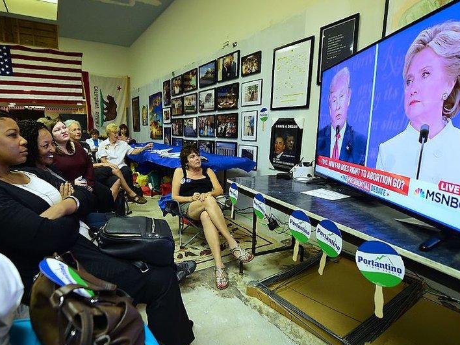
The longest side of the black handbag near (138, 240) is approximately 34 centimeters.
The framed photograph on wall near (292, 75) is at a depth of 258 centimeters.
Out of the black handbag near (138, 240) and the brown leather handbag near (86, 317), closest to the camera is the brown leather handbag.
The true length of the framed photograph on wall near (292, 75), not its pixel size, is 59 centimeters.
